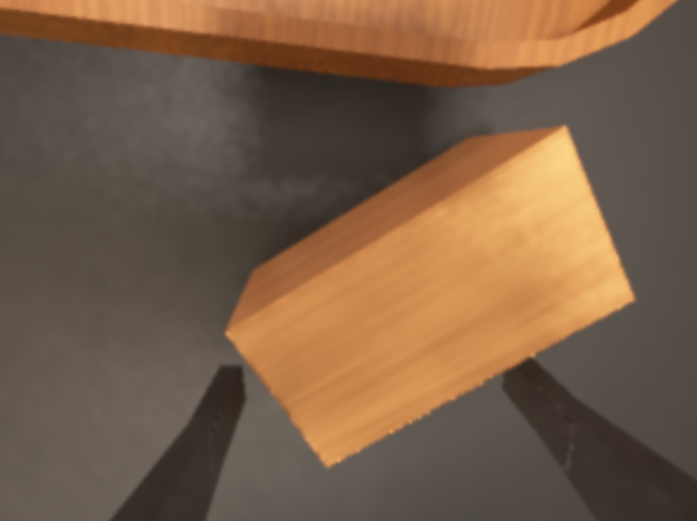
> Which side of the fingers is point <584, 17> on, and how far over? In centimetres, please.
5.9 cm right.
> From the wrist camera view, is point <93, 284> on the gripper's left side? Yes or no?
Yes.
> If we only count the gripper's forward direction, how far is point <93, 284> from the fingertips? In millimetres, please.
23 mm.
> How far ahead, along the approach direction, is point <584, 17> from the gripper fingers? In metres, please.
0.025 m.
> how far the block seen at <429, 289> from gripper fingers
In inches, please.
1.7 in.
